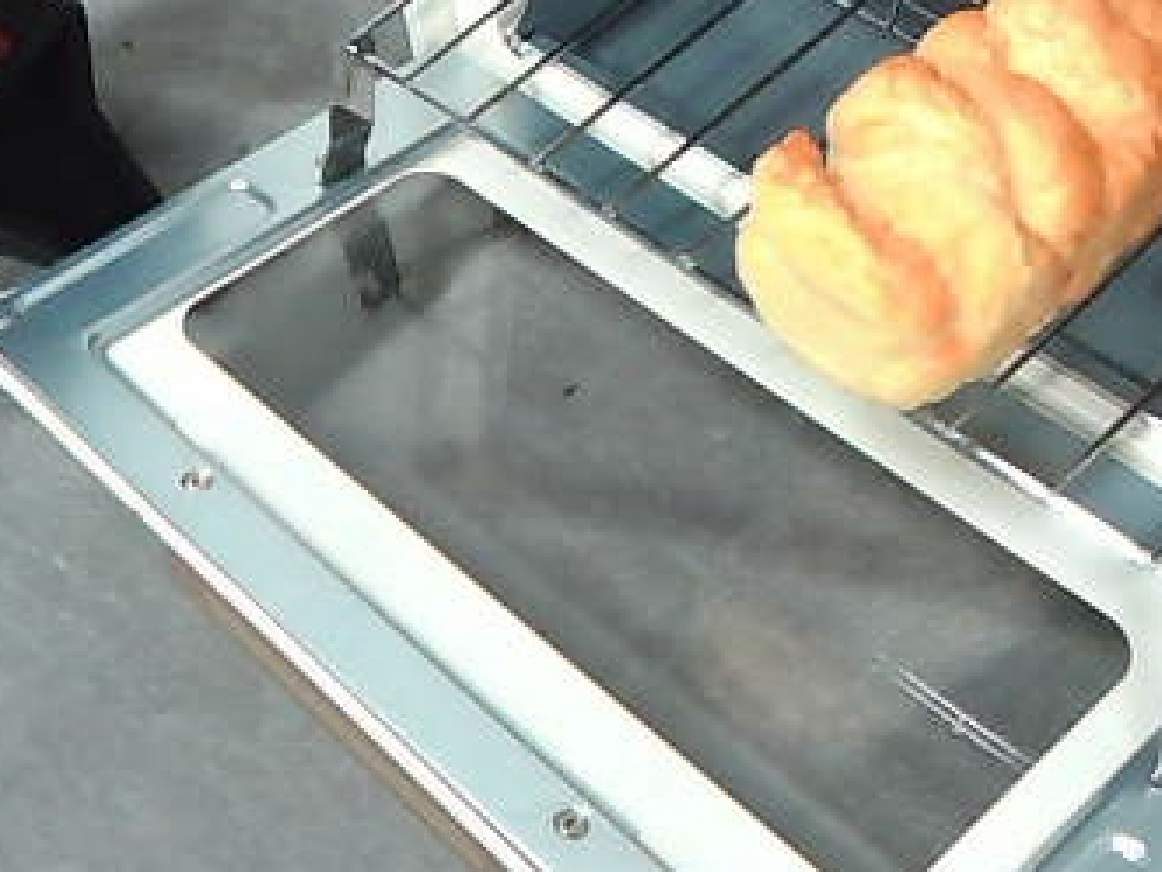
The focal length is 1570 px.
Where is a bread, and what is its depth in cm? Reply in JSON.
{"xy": [1016, 148], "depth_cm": 29.1}
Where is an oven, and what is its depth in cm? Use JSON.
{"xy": [782, 670], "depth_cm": 37.4}
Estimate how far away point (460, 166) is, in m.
0.449
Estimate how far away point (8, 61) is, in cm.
39.1
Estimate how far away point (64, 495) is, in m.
0.429
